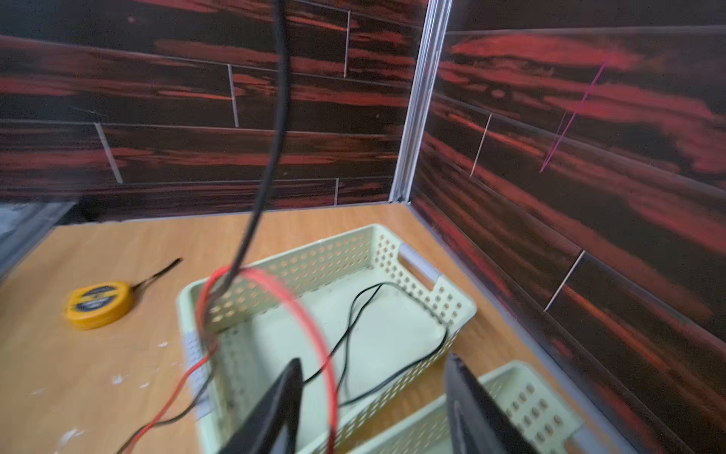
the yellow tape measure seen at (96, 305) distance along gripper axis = 0.19 m
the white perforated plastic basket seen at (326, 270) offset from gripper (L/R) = 0.07 m left
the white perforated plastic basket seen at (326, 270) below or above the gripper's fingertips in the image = above
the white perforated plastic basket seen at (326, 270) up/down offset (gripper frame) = 0.16 m down
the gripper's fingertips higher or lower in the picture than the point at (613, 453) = higher
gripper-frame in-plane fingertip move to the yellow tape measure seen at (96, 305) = 0.34 m left, 0.14 m down
